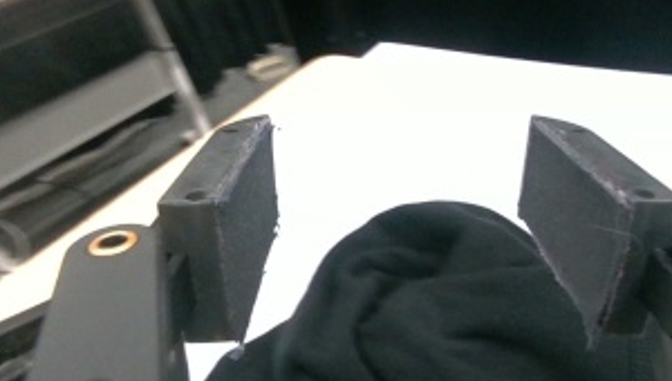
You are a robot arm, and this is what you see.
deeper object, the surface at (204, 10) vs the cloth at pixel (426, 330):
The surface at (204, 10)
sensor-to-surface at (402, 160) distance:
37.8 centimeters
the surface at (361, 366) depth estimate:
17.6 centimeters
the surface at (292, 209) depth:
36.1 centimeters
